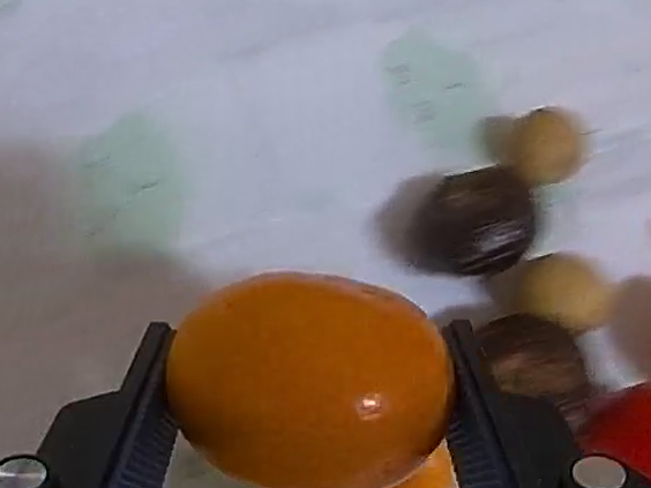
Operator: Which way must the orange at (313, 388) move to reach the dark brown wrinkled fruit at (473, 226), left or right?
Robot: Right
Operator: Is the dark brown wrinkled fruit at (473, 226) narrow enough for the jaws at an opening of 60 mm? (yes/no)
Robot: Yes
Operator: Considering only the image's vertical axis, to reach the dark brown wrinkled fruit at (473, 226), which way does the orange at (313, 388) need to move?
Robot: Up
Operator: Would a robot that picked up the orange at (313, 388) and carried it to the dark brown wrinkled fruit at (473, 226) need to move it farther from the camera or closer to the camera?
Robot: Farther
